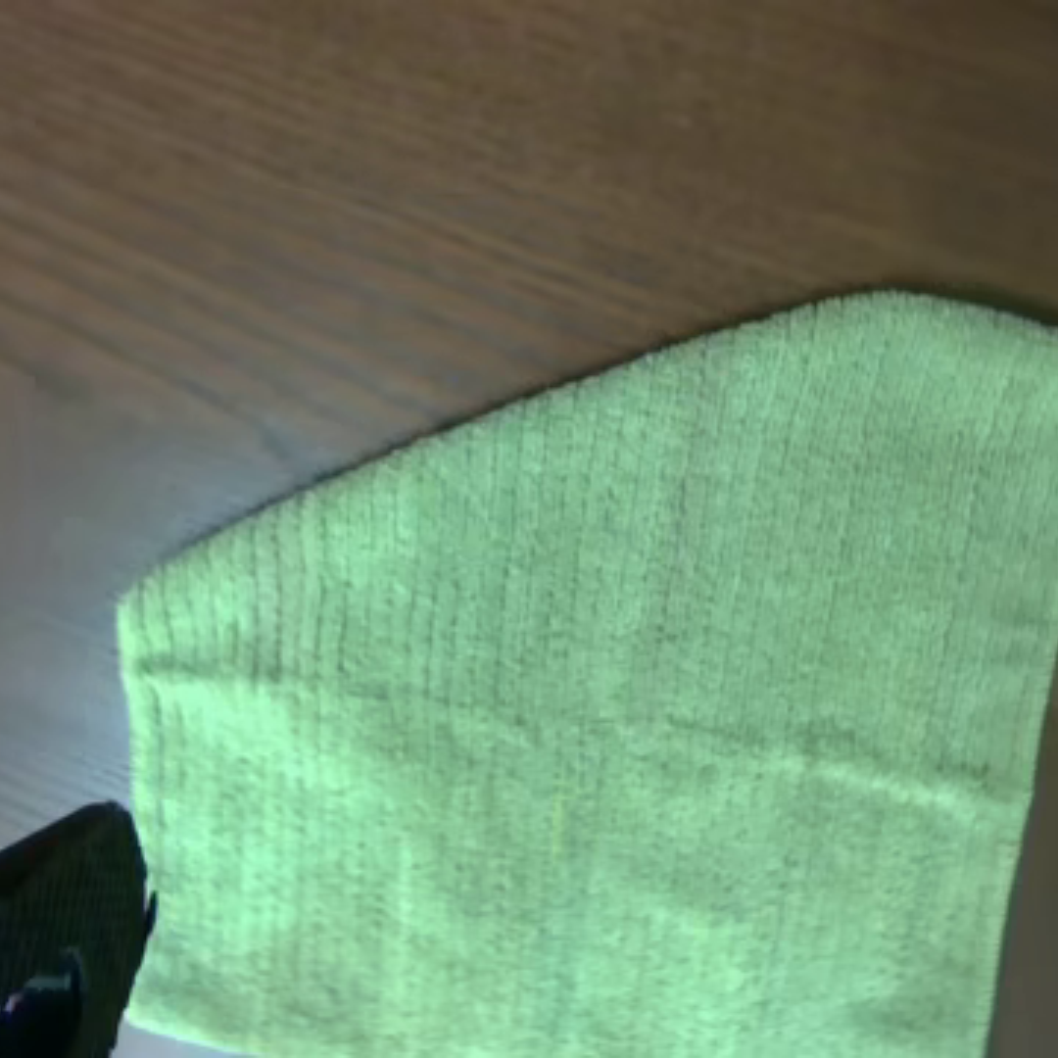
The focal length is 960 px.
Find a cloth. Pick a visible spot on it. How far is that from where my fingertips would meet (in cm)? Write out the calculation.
Where the fingertips would meet: at (588, 875), depth ~ 9.5 cm
Cloth: at (589, 692), depth ~ 32.0 cm
Ahead = object depth - fingertip depth = 32.0 - 9.5 = 22.5 cm
Right of the fingertips ~ 0.0 cm
Down from the fingertips ~ 2.1 cm
Distance = sqrt(ahead**2 + right**2 + down**2) = sqrt(22.5**2 + 0.0**2 + 2.1**2) = 22.6 cm
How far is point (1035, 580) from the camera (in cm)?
30.2
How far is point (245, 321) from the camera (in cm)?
30.8
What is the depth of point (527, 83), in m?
0.289
